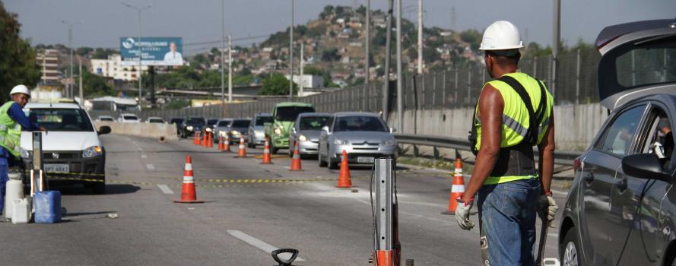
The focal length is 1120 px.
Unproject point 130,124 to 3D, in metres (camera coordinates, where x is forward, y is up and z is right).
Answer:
(78.94, 0.62, -14.63)

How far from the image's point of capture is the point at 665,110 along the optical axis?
6.57 metres

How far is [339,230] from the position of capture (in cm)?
1312

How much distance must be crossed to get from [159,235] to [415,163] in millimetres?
19166

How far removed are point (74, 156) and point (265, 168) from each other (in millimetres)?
10992

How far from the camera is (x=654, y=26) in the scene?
8258mm

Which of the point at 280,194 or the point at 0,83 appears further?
the point at 0,83

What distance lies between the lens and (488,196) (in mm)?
6020

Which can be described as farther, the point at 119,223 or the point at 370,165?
the point at 370,165

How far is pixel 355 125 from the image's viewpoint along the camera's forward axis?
2931cm

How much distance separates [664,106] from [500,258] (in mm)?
1489

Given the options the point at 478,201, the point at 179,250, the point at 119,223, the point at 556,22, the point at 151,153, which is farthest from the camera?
the point at 151,153

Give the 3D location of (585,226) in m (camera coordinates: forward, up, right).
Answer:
(7.44, -0.62, 1.65)

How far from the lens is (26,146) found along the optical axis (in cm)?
1775

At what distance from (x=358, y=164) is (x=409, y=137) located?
309 centimetres

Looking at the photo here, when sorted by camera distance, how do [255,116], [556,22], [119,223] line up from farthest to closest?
[255,116] > [556,22] > [119,223]

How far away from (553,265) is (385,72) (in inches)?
1321

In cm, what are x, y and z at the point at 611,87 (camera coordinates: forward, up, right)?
(864, 35, 211)

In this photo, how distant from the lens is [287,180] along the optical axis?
77.3ft

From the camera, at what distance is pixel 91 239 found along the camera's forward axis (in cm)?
1202

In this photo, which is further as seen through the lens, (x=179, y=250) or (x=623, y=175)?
(x=179, y=250)

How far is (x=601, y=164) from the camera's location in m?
7.43

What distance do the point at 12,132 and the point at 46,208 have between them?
6.20 ft
